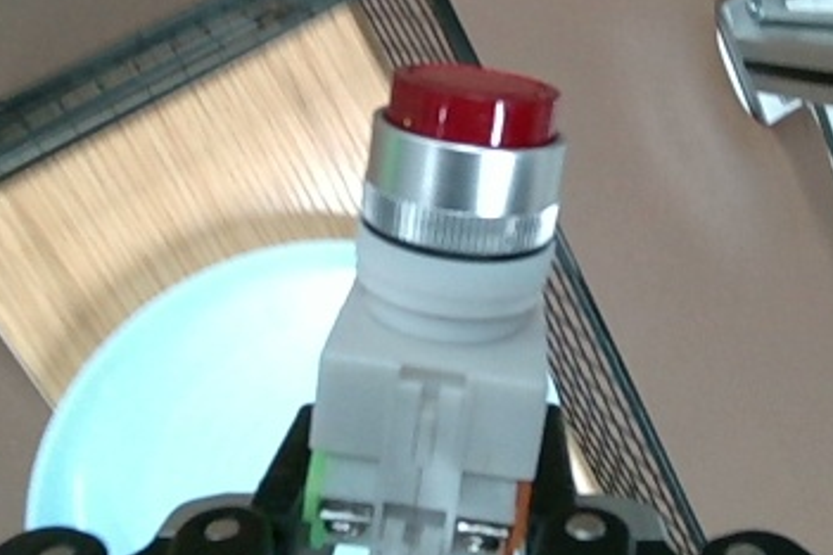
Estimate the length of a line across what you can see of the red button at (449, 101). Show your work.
Physical span ≈ 2.1 cm
Endpoints: (393, 92), (550, 118)
Span in pixels = √((550 − 393)² + (118 − 92)²) = 159 px
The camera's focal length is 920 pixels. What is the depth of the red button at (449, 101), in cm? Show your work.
Distance = focal length × physical span ÷ span in pixels = 920 × 2.1 ÷ 159 = 12.2 cm
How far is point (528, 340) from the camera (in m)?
0.125
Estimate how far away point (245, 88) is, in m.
0.304
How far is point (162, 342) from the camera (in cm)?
29.9
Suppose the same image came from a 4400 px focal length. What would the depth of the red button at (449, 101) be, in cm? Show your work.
Distance = focal length × physical span ÷ span in pixels = 4400 × 2.1 ÷ 159 = 58.1 cm
